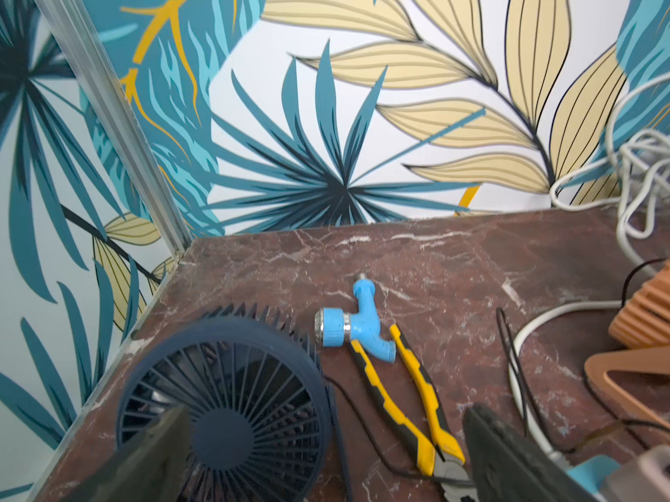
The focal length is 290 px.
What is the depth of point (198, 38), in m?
0.365
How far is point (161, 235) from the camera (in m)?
0.515
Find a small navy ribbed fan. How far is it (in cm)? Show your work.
Position in the image: (227, 418)
Edges: (120, 406), (328, 406)
Apparent size = 328 - 120 = 208 px
True size: about 12.2 cm
Distance from the camera = focal length * true size / apparent size = 290 * 12.2 / 208 = 17.0 cm
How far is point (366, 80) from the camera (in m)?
0.388
